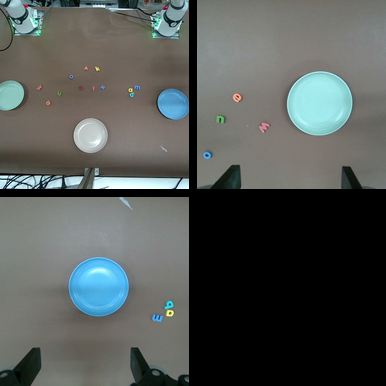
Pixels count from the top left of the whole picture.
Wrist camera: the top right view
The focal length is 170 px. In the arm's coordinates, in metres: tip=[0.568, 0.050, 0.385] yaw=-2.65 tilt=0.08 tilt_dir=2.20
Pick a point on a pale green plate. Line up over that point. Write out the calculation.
Pale green plate: pixel (319, 102)
Where the gripper would land: (297, 103)
Error right in the image ≈ 0.068 m
Error up in the image ≈ -0.001 m
Image right, in the arm's axes = (cos(yaw), sin(yaw)) = (cos(-2.65), sin(-2.65)) = (-0.882, -0.472)
Image up, in the arm's axes = (-sin(yaw), cos(yaw)) = (0.472, -0.882)
Move = error right · image right + error up · image up = 0.068 · (-0.882, -0.472) + (-0.001) · (0.472, -0.882) = (-0.060, -0.031) m
New position = tip + move = (0.568, 0.050) + (-0.060, -0.031) = (0.508, 0.019) m
Distance to move = √((-0.060)² + (-0.031)²) = 0.068 m
Lined up to begin with (within 0.02 m)? 0.068 ≥ 0.02, so no
